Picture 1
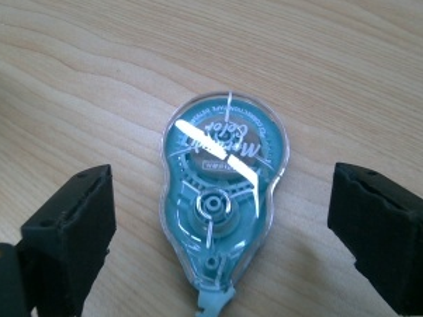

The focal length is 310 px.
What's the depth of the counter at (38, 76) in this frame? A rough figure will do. Approx. 16 centimeters.
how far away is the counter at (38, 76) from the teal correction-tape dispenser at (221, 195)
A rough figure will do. Approx. 12 centimeters.
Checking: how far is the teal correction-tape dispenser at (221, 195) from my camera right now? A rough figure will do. Approx. 11 centimeters.
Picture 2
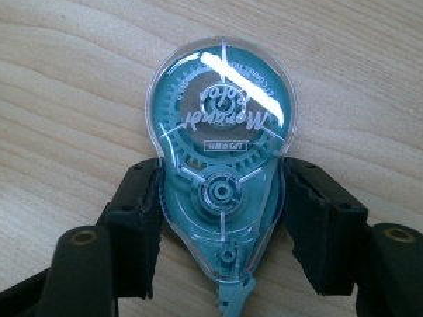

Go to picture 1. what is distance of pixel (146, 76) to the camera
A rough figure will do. Approx. 16 centimeters.
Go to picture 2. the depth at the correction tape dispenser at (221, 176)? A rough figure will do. Approx. 9 centimeters.
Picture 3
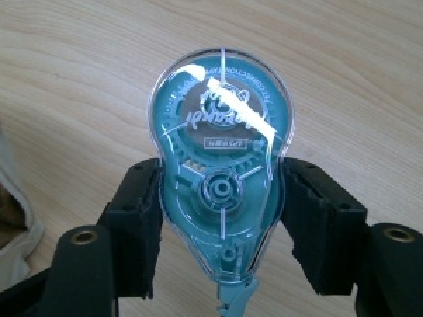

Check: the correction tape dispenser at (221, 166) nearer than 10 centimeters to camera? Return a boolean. True
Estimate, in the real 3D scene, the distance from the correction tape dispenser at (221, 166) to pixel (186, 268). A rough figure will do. Approx. 11 centimeters.
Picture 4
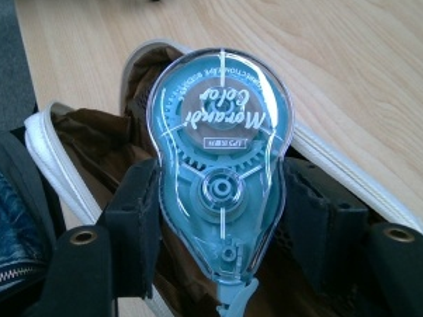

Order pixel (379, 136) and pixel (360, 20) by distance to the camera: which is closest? Pixel (379, 136).
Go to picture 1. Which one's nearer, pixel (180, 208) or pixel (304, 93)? Pixel (180, 208).
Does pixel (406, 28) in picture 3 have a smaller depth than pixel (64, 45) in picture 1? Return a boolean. False
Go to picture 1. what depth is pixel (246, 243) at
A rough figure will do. Approx. 11 centimeters.
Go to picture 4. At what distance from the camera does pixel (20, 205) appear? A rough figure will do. Approx. 26 centimeters.
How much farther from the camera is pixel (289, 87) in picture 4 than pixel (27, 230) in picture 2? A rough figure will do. 17 centimeters.
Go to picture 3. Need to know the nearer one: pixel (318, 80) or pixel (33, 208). Pixel (33, 208).
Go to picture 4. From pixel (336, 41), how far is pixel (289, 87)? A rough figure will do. Approx. 8 centimeters.
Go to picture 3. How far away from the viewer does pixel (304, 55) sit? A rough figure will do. Approx. 24 centimeters.
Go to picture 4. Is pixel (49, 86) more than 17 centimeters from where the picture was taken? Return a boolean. True
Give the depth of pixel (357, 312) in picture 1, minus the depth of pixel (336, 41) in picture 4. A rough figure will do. -20 centimeters.
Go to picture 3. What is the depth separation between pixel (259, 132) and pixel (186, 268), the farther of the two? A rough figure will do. Approx. 9 centimeters.
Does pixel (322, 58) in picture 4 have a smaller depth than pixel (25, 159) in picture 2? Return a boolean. False
